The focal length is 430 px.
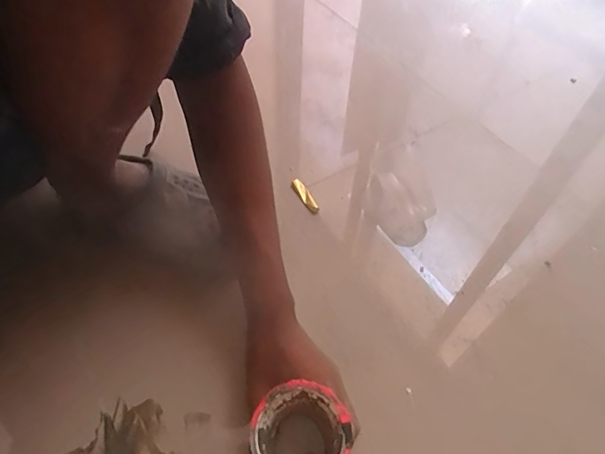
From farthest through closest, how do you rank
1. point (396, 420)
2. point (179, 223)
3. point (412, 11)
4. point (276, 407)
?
point (412, 11)
point (179, 223)
point (396, 420)
point (276, 407)

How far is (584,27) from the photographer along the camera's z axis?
0.907 m

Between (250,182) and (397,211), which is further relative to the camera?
(397,211)

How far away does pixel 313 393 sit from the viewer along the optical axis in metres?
0.327

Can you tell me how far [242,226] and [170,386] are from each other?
0.167m

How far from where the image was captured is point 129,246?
18.05 inches

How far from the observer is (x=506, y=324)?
1.511 feet

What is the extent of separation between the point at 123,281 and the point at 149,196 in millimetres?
95

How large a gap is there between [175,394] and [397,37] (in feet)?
2.236

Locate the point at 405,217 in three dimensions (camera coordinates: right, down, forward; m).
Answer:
(0.132, -0.012, 0.553)

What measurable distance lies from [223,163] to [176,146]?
14.49 inches

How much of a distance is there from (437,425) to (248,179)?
0.290 meters

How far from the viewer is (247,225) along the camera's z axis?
1.368ft

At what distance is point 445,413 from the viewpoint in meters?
0.408

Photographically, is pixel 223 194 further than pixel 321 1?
No

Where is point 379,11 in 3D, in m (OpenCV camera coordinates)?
(0.148, -0.416, 0.837)

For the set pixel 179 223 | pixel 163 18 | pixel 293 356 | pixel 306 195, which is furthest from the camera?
pixel 306 195

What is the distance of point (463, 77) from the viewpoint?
0.700 m

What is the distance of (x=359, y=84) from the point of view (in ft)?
2.407

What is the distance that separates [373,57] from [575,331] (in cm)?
53.0

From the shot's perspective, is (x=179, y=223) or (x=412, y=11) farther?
(x=412, y=11)

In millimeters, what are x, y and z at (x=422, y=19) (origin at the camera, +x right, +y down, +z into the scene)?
(220, -379, 791)

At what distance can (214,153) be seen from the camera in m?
0.422
